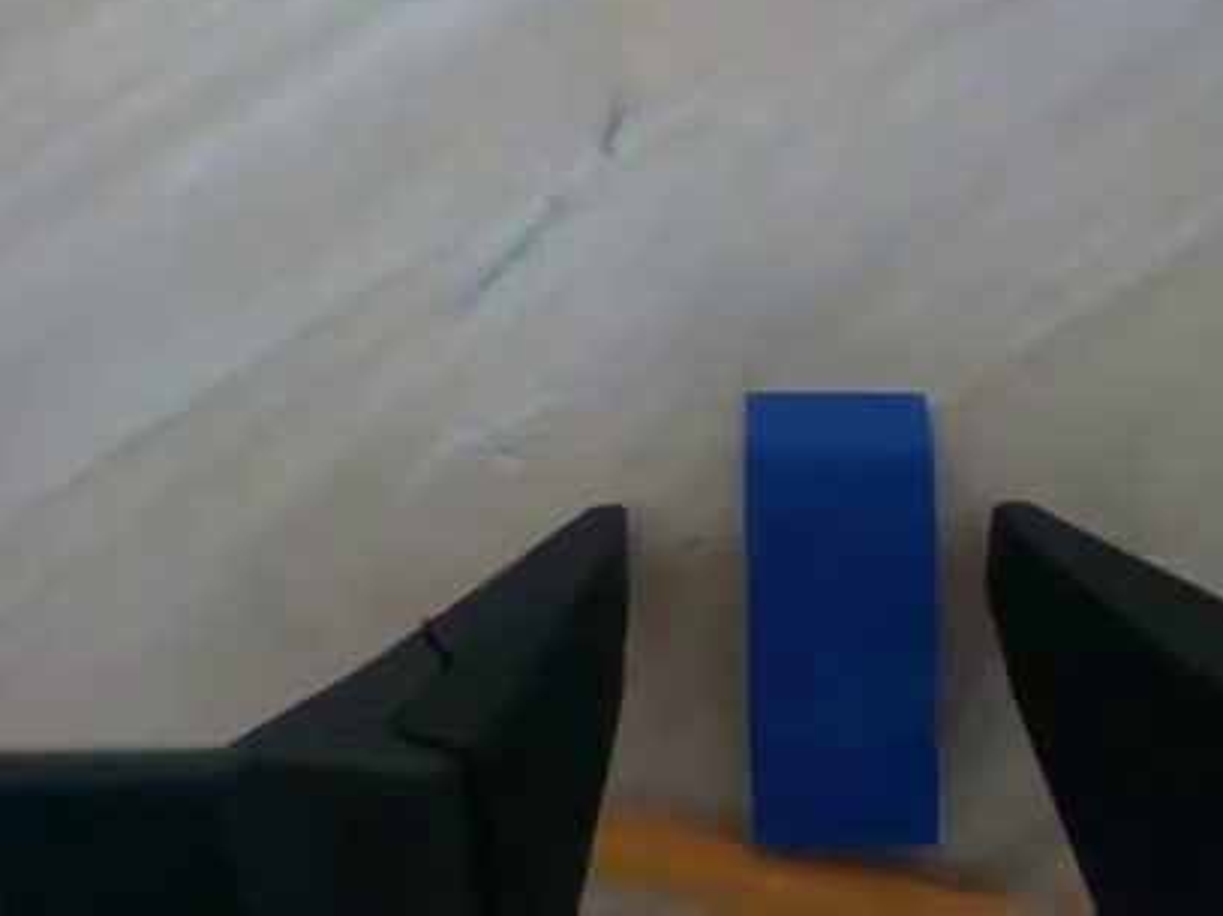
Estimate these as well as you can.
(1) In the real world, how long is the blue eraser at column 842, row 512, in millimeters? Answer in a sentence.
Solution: Taking its longest dimension, the blue eraser at column 842, row 512 measures about 50 mm.
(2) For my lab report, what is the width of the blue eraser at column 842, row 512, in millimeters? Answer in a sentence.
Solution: The estimated width of the blue eraser at column 842, row 512 is 20 mm.
